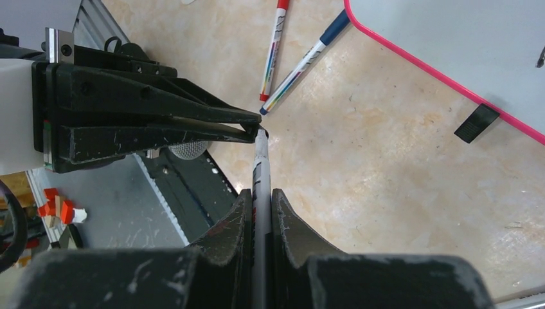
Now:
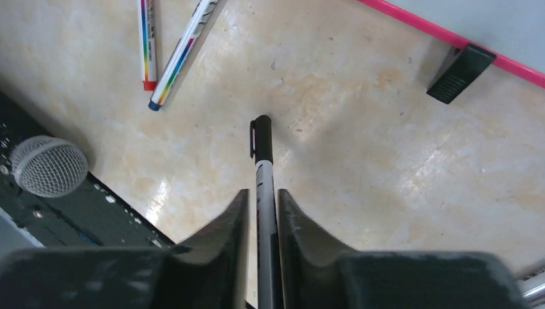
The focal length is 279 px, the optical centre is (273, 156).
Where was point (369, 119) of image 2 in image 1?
[413, 146]
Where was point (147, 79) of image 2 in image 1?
[263, 93]
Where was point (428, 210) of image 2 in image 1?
[448, 225]
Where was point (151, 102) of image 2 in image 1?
[262, 108]
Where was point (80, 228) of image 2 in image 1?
[189, 187]
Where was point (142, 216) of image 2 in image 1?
[233, 187]
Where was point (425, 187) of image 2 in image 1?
[448, 206]
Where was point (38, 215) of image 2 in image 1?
[165, 172]
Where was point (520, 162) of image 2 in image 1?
[529, 200]
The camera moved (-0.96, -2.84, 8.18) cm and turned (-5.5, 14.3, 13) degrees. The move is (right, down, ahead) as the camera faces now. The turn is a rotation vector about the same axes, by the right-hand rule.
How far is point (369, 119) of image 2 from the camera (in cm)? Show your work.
Match in image 1: (413, 146)
Lens distortion: small
With the camera's turn undone = (413, 146) rotated by (5.5, -14.3, -13) degrees = (328, 99)
Disparity in x = 328 - 369 = -41 px
Pixels from centre = 328 - 273 = 55 px
Depth = (focal length * move right - pixels from centre * move ahead) / disparity = (279 * (-0.96) - 55 * 8.18) / (-41) = (-267.84 - 449.9) / (-41) = -717.74 / (-41) = 17.5 cm
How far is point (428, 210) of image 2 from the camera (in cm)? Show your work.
Match in image 1: (448, 225)
Lens distortion: small
With the camera's turn undone = (448, 225) rotated by (5.5, -14.3, -13) degrees = (368, 163)
Disparity in x = 368 - 428 = -60 px
Pixels from centre = 368 - 273 = 95 px
Depth = (focal length * move right - pixels from centre * move ahead) / disparity = (279 * (-0.96) - 95 * 8.18) / (-60) = (-267.84 - 777.1) / (-60) = -1044.94 / (-60) = 17.4 cm
